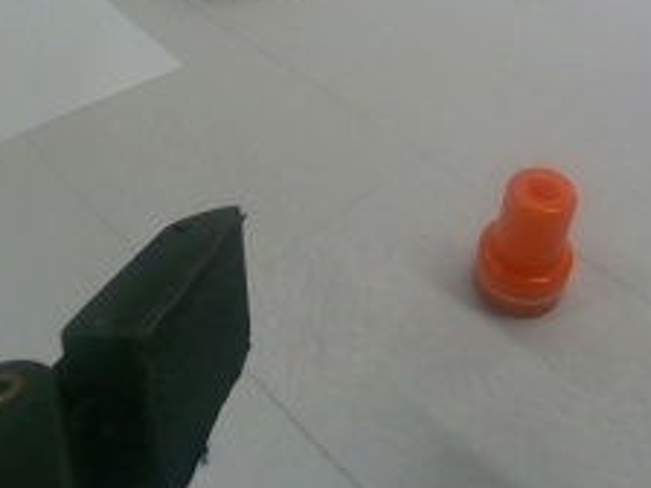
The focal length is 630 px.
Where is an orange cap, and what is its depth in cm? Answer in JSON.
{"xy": [524, 262], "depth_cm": 16.6}
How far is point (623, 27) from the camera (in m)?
0.280
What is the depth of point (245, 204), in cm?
19.9
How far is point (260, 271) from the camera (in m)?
0.182
